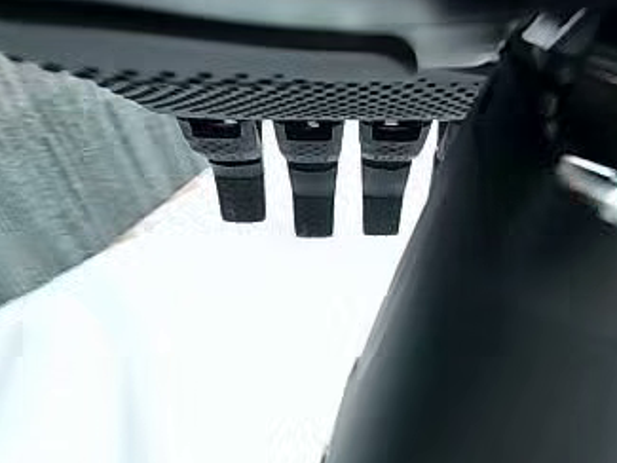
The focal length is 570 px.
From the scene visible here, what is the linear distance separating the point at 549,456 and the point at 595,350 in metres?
0.016

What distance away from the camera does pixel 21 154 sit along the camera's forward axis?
0.809 meters

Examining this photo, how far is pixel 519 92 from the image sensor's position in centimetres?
6.0

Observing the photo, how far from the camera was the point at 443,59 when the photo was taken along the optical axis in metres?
0.070

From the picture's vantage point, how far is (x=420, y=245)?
7.2 cm

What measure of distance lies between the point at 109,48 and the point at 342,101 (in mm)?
35

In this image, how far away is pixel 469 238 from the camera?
0.208ft

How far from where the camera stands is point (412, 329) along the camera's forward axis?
0.072 meters

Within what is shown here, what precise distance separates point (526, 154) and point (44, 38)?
0.055 meters

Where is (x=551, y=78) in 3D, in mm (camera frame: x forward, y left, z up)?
(58, -26, 16)

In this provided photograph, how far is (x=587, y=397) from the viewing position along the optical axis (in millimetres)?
61

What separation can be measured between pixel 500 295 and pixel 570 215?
1.2 centimetres

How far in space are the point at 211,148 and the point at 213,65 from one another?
0.266ft

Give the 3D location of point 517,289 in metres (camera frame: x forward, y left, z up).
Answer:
(0.060, -0.023, -0.006)

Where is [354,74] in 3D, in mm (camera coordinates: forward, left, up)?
(77, -6, 21)

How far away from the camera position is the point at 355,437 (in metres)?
0.082

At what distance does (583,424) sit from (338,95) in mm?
56

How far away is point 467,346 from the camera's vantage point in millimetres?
66
